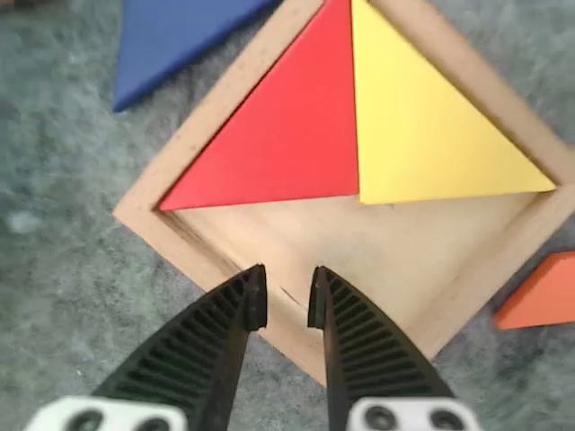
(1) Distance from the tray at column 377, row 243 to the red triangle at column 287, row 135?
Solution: about 2.0 in
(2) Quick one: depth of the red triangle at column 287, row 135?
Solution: about 5.3 in
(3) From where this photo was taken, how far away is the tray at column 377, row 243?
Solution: about 5.9 in
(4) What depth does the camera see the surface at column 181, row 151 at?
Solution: about 5.3 in
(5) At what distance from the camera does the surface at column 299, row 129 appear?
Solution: about 5.3 in
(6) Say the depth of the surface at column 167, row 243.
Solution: about 5.5 in
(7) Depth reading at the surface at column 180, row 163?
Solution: about 5.3 in
